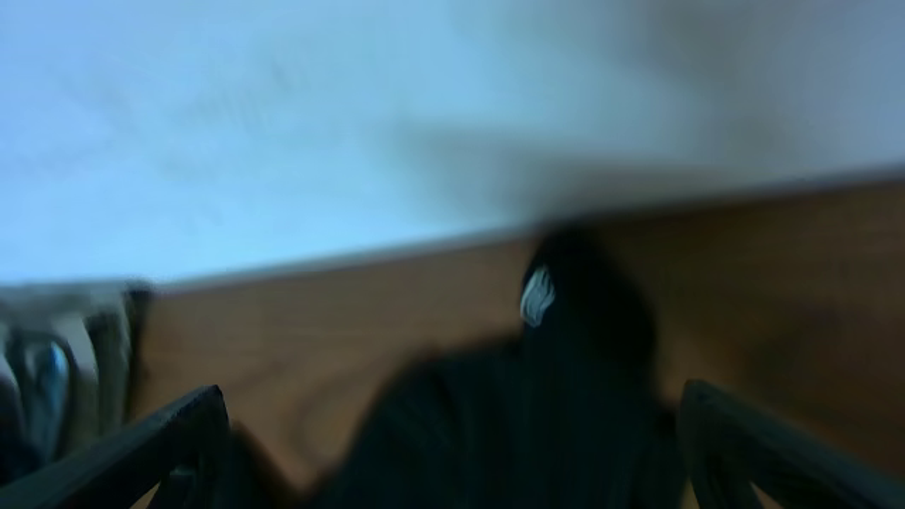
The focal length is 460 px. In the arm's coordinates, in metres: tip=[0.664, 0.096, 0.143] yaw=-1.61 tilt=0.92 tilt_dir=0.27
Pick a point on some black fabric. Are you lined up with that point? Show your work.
Black fabric: pixel (523, 424)
Going straight down, the gripper lands at: (558, 446)
Gap right in the image ≈ -0.015 m
Gap up in the image ≈ 0.009 m
Image right, in the arm's axes = (cos(yaw), sin(yaw)) = (cos(-1.61), sin(-1.61)) = (-0.039, -0.999)
Image up, in the arm's axes = (-sin(yaw), cos(yaw)) = (0.999, -0.039)
Move = gap right × image right + gap up × image up = -0.015 × (-0.039, -0.999) + 0.009 × (0.999, -0.039) = (0.010, 0.015) m
New position = tip + move = (0.664, 0.096) + (0.010, 0.015) = (0.674, 0.111) m
Length of the move = √(0.010² + 0.015²) = 0.018 m
Lined up (within 0.02 m)? 0.018 < 0.02, so yes
